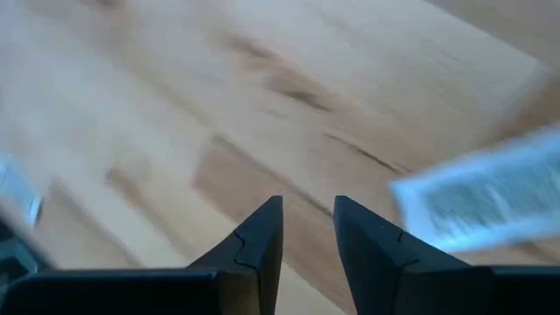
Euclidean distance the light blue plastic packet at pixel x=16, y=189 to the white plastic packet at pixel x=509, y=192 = 36.1 centimetres
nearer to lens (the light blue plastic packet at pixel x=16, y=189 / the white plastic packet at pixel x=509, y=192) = the white plastic packet
